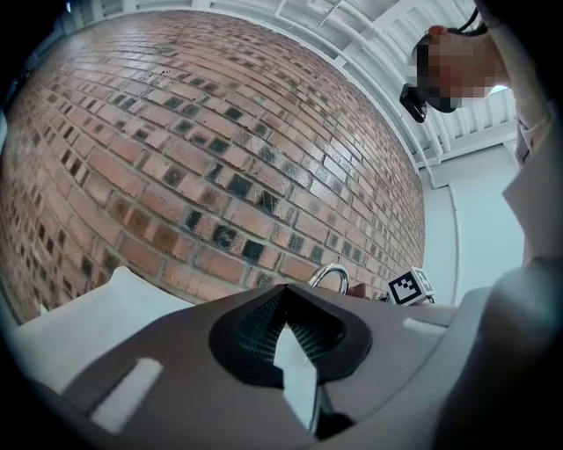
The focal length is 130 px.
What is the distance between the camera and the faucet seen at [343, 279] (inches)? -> 12.3 in.
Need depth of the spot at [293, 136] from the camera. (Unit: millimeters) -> 382 mm.
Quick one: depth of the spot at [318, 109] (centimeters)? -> 45.2 cm.
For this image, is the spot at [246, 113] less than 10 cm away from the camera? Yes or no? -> No.
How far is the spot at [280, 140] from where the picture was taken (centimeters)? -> 36.0 cm.
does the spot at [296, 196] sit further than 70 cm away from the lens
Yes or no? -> No.
